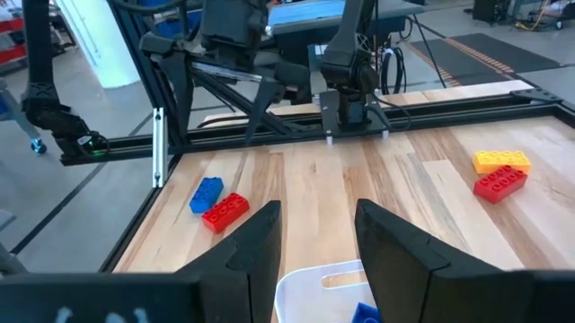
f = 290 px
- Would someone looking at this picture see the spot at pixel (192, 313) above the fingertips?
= no
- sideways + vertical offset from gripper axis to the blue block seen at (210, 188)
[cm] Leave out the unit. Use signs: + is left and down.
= [14.1, 14.8]
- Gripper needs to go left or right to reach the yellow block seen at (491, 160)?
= right
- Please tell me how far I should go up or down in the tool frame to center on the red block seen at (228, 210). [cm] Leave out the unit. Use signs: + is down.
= 15.6
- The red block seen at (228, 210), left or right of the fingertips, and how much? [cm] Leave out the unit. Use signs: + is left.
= 10.2
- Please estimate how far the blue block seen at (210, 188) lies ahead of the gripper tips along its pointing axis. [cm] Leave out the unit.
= 32.6
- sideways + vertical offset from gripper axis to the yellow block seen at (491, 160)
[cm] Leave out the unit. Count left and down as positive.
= [-28.5, 9.1]
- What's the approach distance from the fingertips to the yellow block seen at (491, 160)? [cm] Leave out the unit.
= 30.6
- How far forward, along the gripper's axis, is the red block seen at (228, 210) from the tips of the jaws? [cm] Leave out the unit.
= 27.3
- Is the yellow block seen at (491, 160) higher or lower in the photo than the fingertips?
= higher
